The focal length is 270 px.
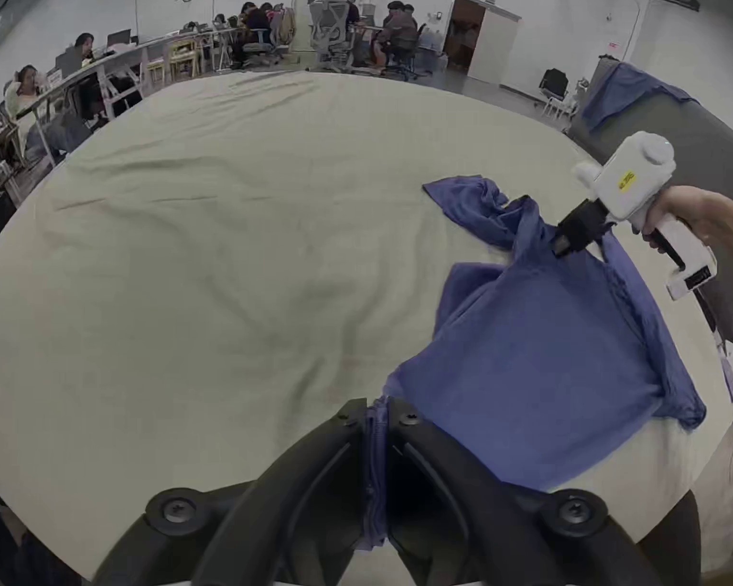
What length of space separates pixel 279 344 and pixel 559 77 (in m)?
7.50

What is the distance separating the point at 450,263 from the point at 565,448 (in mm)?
223

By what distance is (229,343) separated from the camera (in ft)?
0.70

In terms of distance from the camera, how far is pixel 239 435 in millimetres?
173

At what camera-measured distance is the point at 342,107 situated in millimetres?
586

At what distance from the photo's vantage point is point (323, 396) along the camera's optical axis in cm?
20.2

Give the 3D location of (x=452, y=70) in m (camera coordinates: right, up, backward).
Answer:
(2.063, 5.372, -4.914)

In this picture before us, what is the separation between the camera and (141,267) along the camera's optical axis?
0.24 meters

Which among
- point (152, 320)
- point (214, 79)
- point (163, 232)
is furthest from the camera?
point (214, 79)

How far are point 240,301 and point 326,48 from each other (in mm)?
3770

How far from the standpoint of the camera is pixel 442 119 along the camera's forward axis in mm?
639

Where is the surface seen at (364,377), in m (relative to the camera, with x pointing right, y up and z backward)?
(-0.002, -0.069, -0.215)

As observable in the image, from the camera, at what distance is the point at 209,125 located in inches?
18.25

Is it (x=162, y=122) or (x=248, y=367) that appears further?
(x=162, y=122)

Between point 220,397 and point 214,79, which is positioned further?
point 214,79

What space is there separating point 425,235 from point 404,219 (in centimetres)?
3.6

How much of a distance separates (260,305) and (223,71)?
489.5cm

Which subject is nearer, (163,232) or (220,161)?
(163,232)

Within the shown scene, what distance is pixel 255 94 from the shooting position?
2.020ft

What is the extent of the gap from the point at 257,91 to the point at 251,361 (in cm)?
81.9

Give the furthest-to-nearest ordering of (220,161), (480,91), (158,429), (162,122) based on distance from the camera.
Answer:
(480,91)
(162,122)
(220,161)
(158,429)

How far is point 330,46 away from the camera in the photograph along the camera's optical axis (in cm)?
242.3

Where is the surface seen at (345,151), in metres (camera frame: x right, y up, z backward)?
(-0.038, 0.245, -0.430)
